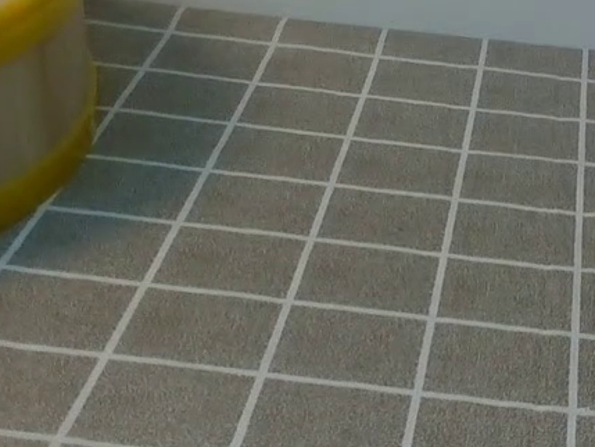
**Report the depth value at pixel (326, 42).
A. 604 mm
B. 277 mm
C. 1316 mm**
A.

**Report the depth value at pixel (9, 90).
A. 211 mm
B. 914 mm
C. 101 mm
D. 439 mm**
D.

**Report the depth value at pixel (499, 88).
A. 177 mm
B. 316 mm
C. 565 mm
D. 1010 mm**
C.

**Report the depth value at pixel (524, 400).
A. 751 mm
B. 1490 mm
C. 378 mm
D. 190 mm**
C.

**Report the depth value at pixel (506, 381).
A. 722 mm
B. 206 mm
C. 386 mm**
C.

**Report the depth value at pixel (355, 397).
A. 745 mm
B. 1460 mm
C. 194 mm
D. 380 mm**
D.

